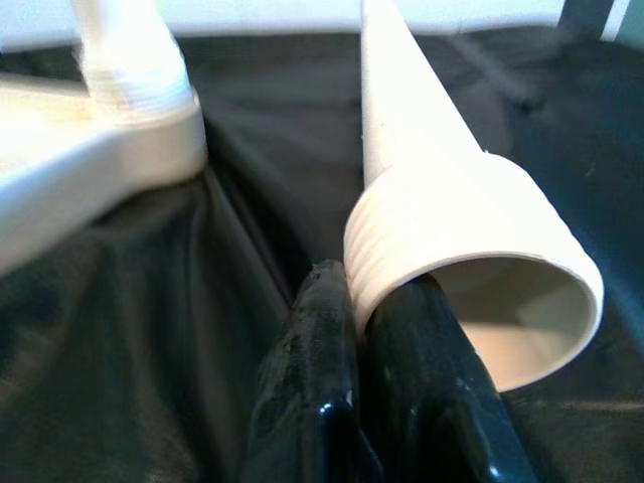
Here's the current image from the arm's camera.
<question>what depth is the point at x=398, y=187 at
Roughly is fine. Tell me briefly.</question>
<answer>Close to 0.08m.</answer>
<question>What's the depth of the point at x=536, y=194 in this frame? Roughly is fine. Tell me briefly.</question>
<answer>Roughly 0.08m from the viewpoint.</answer>
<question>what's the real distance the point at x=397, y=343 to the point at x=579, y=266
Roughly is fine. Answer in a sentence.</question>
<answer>It comes to 0.03m.</answer>
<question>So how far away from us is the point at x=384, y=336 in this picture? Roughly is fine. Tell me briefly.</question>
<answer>Around 0.06m.</answer>
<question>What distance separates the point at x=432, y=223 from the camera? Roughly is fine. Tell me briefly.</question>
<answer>Looks like 0.07m.</answer>
